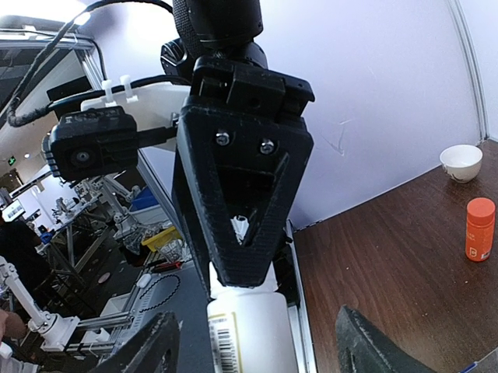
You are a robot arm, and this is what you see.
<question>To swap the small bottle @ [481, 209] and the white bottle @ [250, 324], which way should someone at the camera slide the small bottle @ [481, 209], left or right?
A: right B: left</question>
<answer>B</answer>
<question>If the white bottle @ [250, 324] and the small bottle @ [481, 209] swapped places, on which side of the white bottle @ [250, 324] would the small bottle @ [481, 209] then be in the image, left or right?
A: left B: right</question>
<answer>A</answer>
